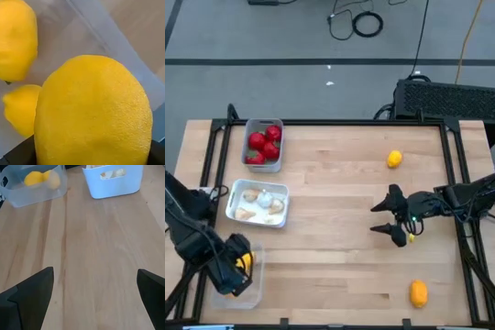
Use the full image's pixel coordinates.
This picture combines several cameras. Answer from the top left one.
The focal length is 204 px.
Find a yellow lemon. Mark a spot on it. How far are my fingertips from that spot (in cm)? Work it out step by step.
Where the fingertips would meet: at (82, 141), depth ≈ 11.0 cm
Yellow lemon: at (93, 135), depth ≈ 7.1 cm
Forward = object depth - fingertip depth = 7.1 - 11.0 = -3.9 cm
Right of the fingertips ≈ 0.0 cm
Down from the fingertips ≈ -0.9 cm
Straight-line distance = √(forward² + right² + down²) = √((-3.9)² + 0.0² + (-0.9)²) = 4.0 cm
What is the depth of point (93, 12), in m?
0.200
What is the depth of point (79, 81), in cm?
7.4
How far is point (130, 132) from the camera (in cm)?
7.2
